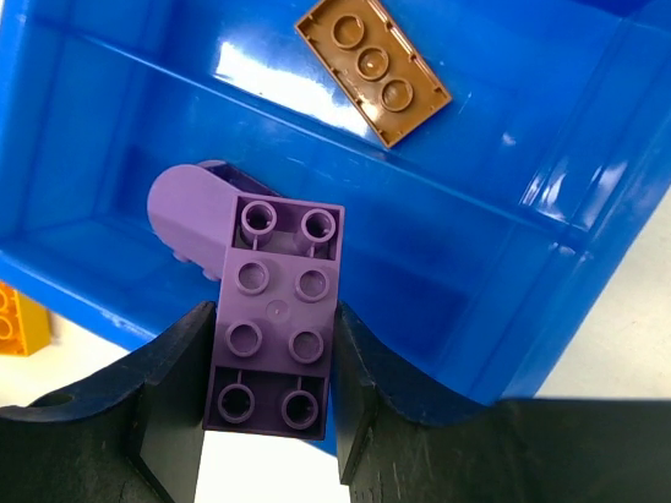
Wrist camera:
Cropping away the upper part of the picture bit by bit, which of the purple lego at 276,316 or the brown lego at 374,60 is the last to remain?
The purple lego
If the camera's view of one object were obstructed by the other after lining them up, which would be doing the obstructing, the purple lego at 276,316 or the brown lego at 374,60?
The purple lego
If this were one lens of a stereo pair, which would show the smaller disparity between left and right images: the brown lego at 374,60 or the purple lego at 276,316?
The brown lego
